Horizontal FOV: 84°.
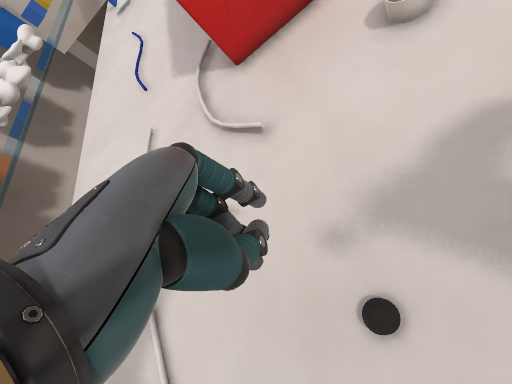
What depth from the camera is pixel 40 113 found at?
224.3cm

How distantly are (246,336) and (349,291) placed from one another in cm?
14.8

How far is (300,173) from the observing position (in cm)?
40.7

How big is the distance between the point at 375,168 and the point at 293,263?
0.156 m

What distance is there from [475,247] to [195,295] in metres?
0.363

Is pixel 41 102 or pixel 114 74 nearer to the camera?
pixel 114 74

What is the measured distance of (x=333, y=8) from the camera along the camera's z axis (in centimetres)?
49.5

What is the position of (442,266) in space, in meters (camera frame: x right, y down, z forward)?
(0.178, 0.071, 0.269)

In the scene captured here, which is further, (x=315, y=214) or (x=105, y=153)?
(x=105, y=153)

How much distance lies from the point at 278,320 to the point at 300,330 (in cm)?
3.1

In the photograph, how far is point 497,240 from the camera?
9.93 inches

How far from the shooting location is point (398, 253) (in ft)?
0.968

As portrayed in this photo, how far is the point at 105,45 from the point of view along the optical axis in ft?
4.509

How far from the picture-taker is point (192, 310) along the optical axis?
432 millimetres

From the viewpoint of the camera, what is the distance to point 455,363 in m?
0.239

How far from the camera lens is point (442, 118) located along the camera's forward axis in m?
0.319

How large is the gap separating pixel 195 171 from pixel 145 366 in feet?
1.484

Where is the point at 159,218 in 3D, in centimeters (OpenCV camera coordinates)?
(-3.3, 0.9, 9.6)

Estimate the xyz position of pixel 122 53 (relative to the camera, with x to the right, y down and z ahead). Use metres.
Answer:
(-0.546, -0.566, 1.155)

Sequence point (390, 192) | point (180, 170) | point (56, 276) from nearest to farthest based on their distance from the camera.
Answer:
point (56, 276), point (180, 170), point (390, 192)

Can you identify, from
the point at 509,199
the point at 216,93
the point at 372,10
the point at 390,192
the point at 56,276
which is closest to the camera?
the point at 56,276

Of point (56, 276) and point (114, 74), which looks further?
point (114, 74)

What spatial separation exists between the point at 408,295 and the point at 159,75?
846 mm
